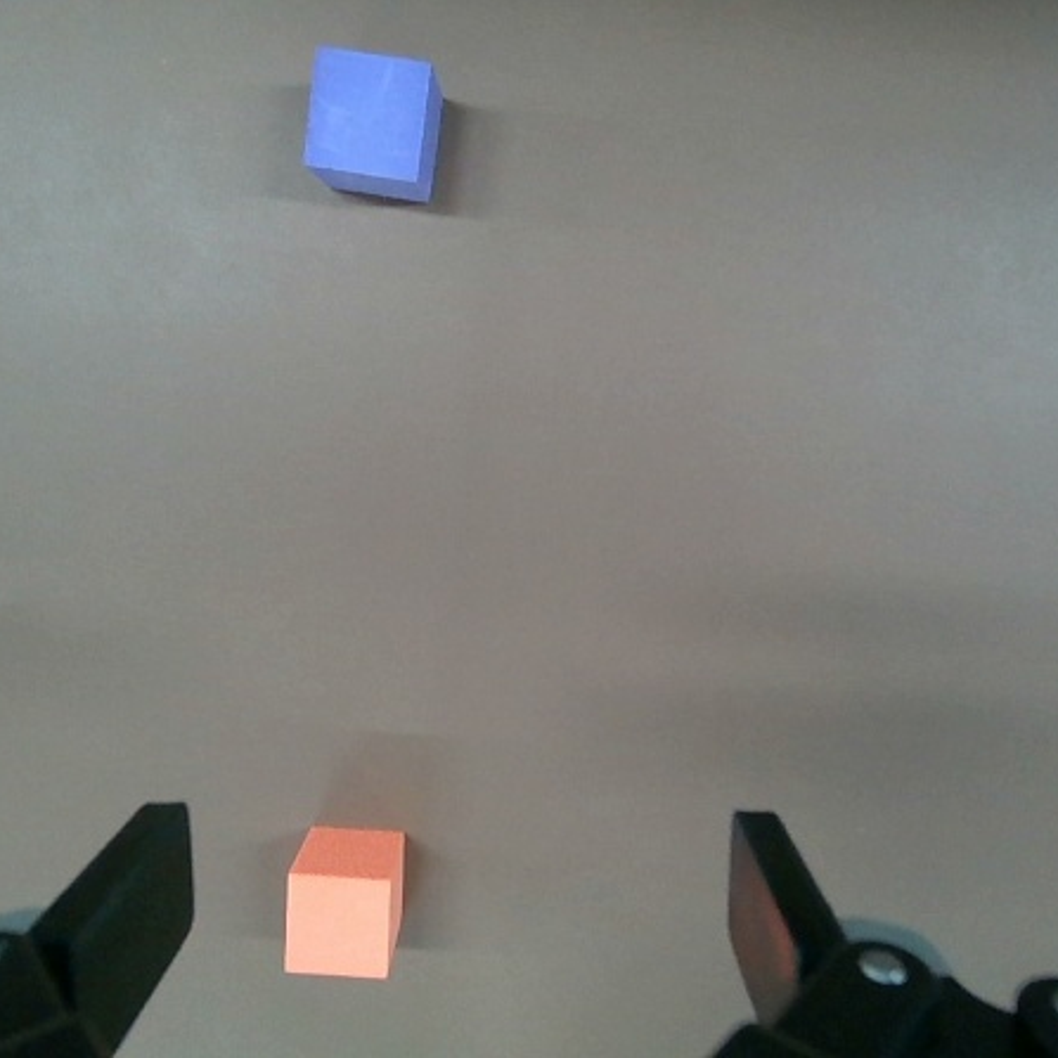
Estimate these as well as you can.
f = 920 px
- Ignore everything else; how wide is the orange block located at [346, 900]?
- 0.067 m
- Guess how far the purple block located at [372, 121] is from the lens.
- 0.462 m
